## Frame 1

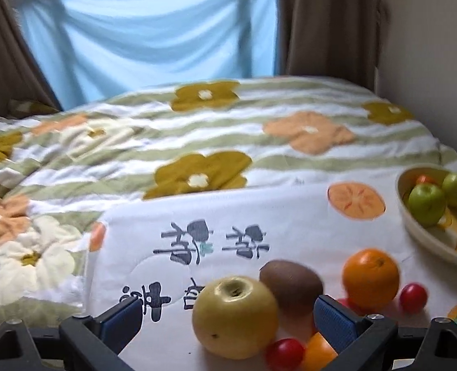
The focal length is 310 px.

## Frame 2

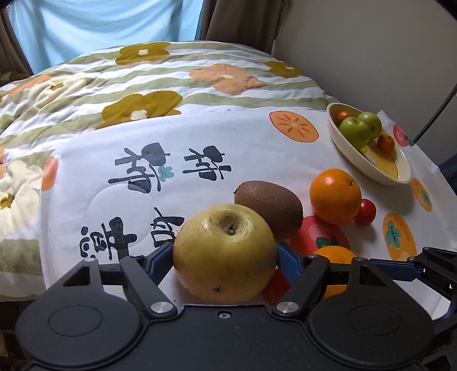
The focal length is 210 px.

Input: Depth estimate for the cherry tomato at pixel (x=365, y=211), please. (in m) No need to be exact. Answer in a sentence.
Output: The depth of the cherry tomato at pixel (x=365, y=211) is 0.21 m.
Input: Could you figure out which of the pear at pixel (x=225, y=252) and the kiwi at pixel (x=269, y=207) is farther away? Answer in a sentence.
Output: In this photo, of the pear at pixel (x=225, y=252) and the kiwi at pixel (x=269, y=207), the more distant one is the kiwi.
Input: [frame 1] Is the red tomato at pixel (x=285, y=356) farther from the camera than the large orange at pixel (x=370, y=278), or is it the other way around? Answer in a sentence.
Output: As for the red tomato at pixel (x=285, y=356) and the large orange at pixel (x=370, y=278), the farther away is the large orange.
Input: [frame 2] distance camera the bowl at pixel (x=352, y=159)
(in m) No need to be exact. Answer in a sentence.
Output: The z-distance from the camera to the bowl at pixel (x=352, y=159) is 0.27 m.
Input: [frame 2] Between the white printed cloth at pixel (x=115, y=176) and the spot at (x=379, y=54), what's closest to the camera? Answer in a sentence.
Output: Looking at the white printed cloth at pixel (x=115, y=176) and the spot at (x=379, y=54), what sits nearer the lens is the white printed cloth at pixel (x=115, y=176).
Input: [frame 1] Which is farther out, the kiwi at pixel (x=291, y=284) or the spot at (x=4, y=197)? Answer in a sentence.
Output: Comparing how far the kiwi at pixel (x=291, y=284) and the spot at (x=4, y=197) are from the camera, the farther is the spot at (x=4, y=197).
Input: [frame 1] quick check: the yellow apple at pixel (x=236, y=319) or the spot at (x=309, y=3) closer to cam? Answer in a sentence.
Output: Between the yellow apple at pixel (x=236, y=319) and the spot at (x=309, y=3), the one closer to the camera is the yellow apple at pixel (x=236, y=319).
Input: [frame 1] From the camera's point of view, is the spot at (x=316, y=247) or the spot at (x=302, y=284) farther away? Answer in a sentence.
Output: Of the pair the spot at (x=302, y=284) and the spot at (x=316, y=247), the one farther out is the spot at (x=316, y=247).
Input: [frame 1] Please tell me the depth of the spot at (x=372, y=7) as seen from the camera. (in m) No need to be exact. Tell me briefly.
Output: The spot at (x=372, y=7) is at a depth of 1.22 m.
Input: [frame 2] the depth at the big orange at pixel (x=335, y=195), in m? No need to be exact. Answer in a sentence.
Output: Measured from the camera, the big orange at pixel (x=335, y=195) is 0.18 m away.
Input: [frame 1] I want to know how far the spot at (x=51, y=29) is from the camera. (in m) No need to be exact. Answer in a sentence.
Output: The range from the camera to the spot at (x=51, y=29) is 1.23 m.
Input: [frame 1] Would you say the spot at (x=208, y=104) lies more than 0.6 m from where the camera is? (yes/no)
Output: yes
